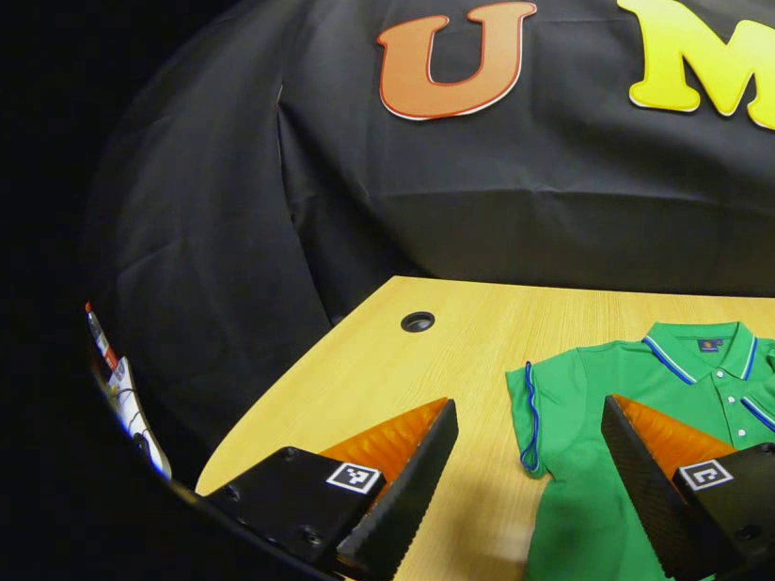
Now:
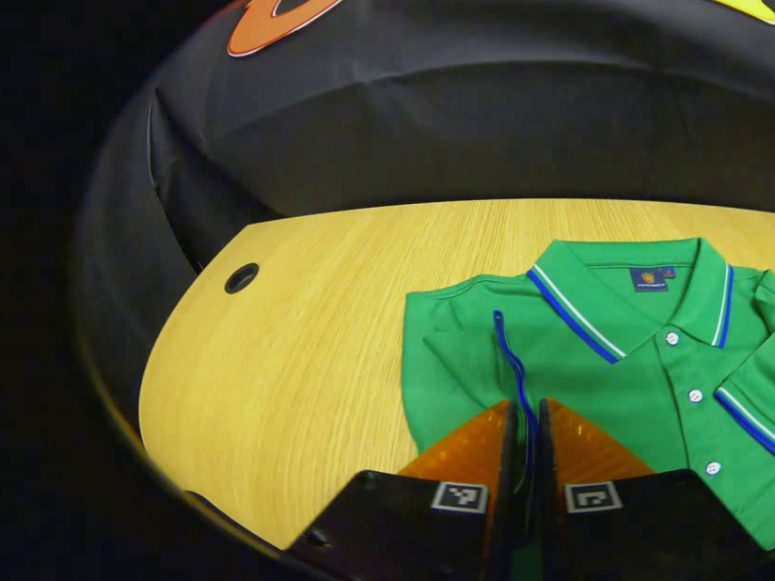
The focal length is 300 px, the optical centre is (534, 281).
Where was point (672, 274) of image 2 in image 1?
[721, 343]
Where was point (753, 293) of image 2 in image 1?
[768, 353]
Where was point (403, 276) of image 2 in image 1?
[567, 338]
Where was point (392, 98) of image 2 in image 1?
[551, 211]
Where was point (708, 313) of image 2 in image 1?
[739, 362]
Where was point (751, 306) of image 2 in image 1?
[765, 359]
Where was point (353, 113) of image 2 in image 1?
[518, 215]
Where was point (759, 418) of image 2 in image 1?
[764, 412]
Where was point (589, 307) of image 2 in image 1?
[677, 358]
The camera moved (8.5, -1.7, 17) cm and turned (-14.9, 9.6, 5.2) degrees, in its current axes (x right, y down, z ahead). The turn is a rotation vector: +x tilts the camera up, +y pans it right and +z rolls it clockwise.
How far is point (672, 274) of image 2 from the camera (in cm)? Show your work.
In image 1: (721, 343)
Lens distortion: too large to triangulate
Estimated depth ≈ 22.4 cm
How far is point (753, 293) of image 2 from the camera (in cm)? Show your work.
In image 1: (768, 353)
Lens distortion: too large to triangulate
Estimated depth ≈ 19.7 cm
